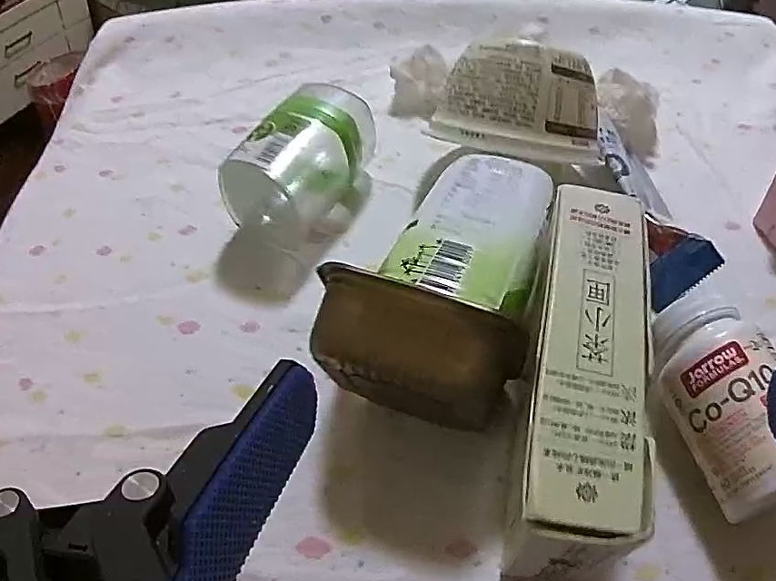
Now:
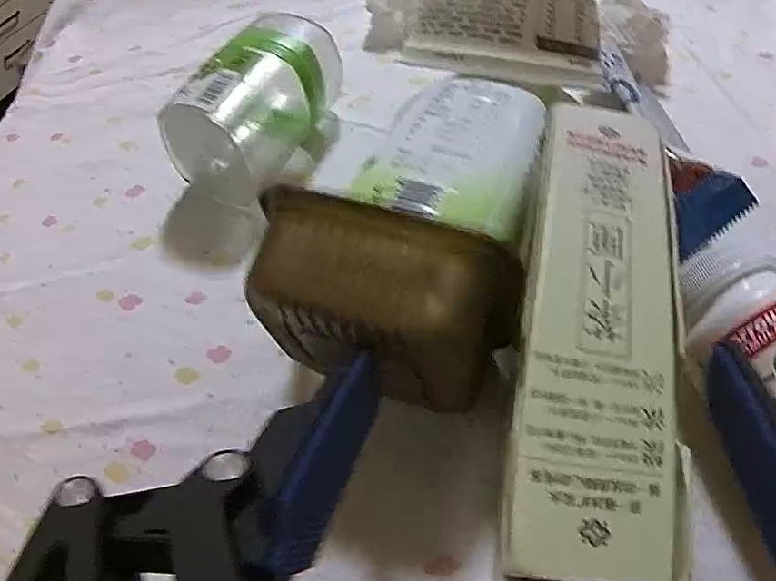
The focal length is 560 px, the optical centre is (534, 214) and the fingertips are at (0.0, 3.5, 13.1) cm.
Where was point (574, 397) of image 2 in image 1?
[573, 400]
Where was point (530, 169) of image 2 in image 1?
[540, 233]
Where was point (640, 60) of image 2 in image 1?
[631, 133]
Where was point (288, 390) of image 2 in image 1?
[333, 406]
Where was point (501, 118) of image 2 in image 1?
[516, 190]
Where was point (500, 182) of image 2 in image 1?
[516, 245]
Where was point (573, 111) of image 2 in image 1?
[575, 190]
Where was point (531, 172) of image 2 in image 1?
[540, 236]
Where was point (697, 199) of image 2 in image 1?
[673, 259]
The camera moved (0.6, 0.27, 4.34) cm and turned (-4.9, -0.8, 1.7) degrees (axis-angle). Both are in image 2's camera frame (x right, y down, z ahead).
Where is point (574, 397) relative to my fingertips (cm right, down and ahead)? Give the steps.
In image 1: (573, 400)
Lens distortion: too large to triangulate
Depth by eye ≈ 9.4 cm
Right of the camera = (x - centre x) · depth / focal length = (574 - 534) · 9.4 / 560 = 0.7 cm
Down from the camera = (y - centre y) · depth / focal length = (397 - 214) · 9.4 / 560 = 3.1 cm
Offset = (right, down, depth) - fingertips = (0.7, 3.1, 9.4) - (0.0, 3.5, 13.1) = (0.7, -0.4, -3.7) cm
Between the fingers? maybe
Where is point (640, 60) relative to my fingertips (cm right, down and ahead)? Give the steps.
In image 1: (631, 133)
Lens distortion: too large to triangulate
Depth by eye ≈ 28.7 cm
Right of the camera ≈ 5.7 cm
Down from the camera ≈ -8.2 cm
Offset = (right, down, depth) - fingertips = (5.7, -8.2, 28.7) - (0.0, 3.5, 13.1) = (5.7, -11.7, 15.6) cm
Between the fingers? no
